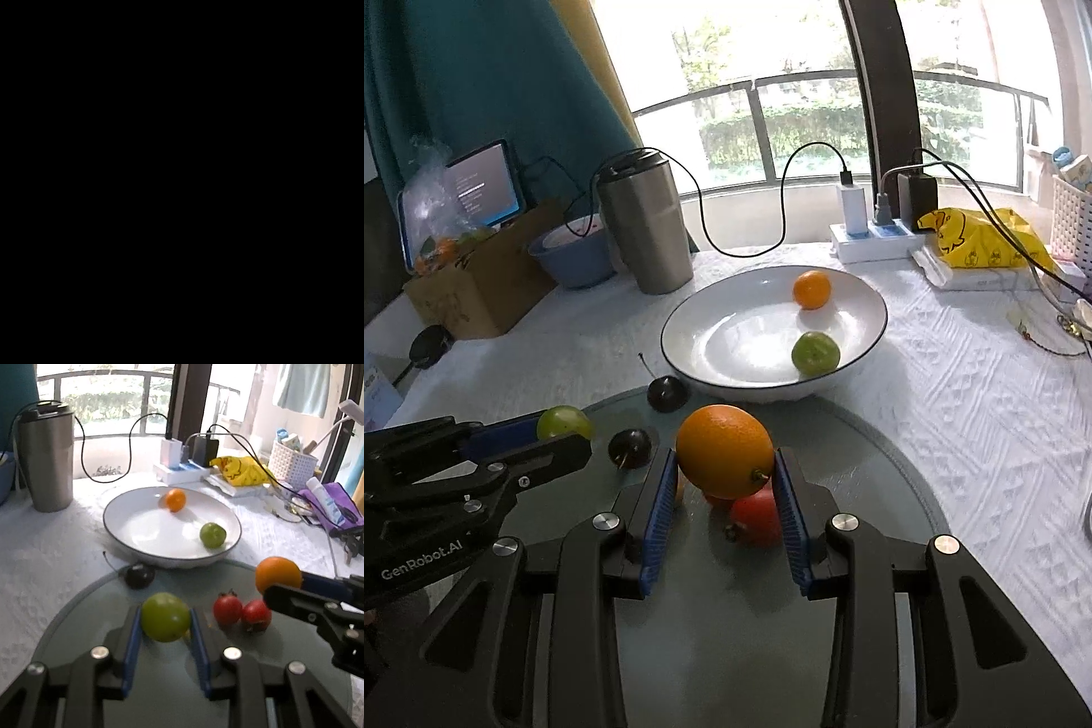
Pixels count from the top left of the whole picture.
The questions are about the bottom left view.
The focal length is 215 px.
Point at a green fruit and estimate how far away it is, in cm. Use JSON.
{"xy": [165, 617], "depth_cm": 11.0}
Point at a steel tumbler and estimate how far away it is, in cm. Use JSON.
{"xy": [45, 456], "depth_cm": 23.8}
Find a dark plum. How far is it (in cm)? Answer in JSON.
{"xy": [139, 575], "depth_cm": 20.0}
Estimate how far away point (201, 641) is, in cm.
8.8
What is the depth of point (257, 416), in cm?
168.9
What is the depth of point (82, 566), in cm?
22.7
